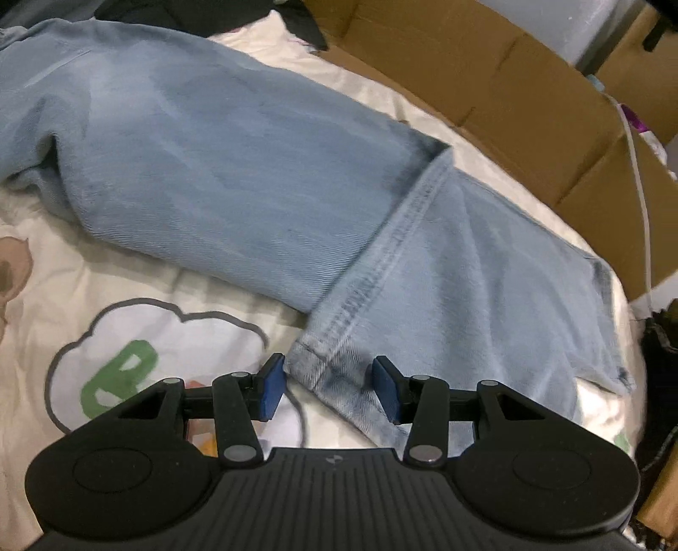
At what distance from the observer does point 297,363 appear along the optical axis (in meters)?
0.156

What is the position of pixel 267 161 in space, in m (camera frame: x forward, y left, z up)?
(0.217, 0.056, 0.097)

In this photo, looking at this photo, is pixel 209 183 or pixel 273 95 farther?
pixel 273 95

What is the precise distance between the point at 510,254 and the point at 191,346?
27.5 cm

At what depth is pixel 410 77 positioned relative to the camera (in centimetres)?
45.0

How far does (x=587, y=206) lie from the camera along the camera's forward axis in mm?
372

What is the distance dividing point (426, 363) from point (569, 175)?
16.73 inches

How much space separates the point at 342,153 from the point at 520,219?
0.725 feet

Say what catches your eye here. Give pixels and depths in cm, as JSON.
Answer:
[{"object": "cardboard", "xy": [487, 85], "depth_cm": 38.0}]

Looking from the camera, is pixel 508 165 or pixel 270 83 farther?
pixel 508 165

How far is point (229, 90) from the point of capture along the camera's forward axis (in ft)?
0.760

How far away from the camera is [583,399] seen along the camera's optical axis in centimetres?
23.4

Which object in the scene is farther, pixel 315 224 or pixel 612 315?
pixel 612 315

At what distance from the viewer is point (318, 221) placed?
204mm

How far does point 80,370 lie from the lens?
114 millimetres

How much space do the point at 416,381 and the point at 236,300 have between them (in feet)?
0.370

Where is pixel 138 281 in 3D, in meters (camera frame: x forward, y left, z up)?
(0.152, 0.115, 0.006)

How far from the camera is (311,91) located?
0.869 ft
